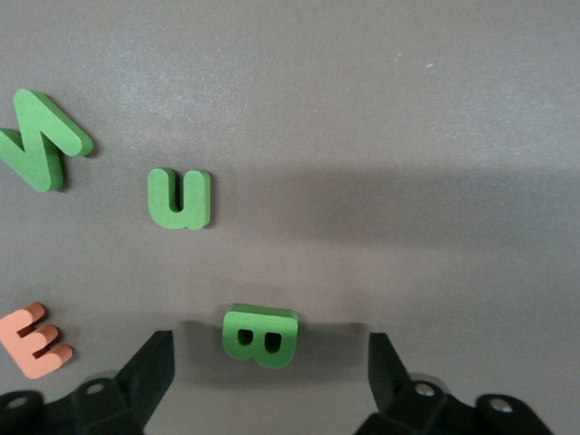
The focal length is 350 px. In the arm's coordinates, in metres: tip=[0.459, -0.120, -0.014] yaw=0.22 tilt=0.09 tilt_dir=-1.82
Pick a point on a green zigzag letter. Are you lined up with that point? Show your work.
Green zigzag letter: pixel (42, 152)
Spot straight below the gripper: (270, 354)
Error right in the image ≈ -0.088 m
Error up in the image ≈ 0.094 m
Image right, in the arm's axes = (cos(yaw), sin(yaw)) = (cos(0.22), sin(0.22)) = (0.976, 0.218)
Image up, in the arm's axes = (-sin(yaw), cos(yaw)) = (-0.218, 0.976)
Move = error right * image right + error up * image up = -0.088 * (0.976, 0.218) + 0.094 * (-0.218, 0.976) = (-0.106, 0.073) m
New position = tip + move = (0.459, -0.120) + (-0.106, 0.073) = (0.353, -0.047) m
Distance to move = sqrt((-0.106)^2 + 0.073^2) = 0.129 m
Lined up (within 0.02 m)? 0.129 >= 0.02, so no
